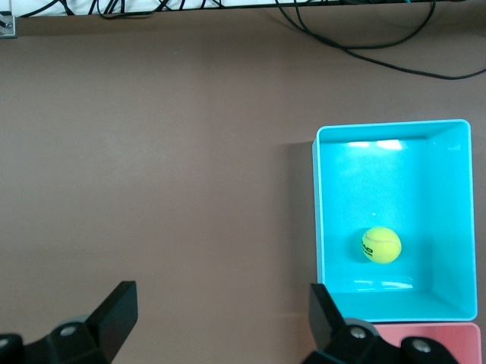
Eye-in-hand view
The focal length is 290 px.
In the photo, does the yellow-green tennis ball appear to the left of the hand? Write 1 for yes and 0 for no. 0
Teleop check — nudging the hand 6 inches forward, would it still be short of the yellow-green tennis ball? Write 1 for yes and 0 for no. 1
